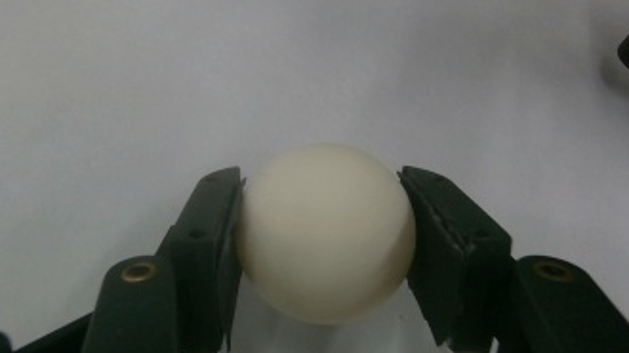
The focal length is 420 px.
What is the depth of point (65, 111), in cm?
14.1
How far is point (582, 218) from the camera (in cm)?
14.5
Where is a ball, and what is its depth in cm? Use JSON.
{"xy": [324, 233], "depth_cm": 6.9}
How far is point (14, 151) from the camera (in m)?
0.131
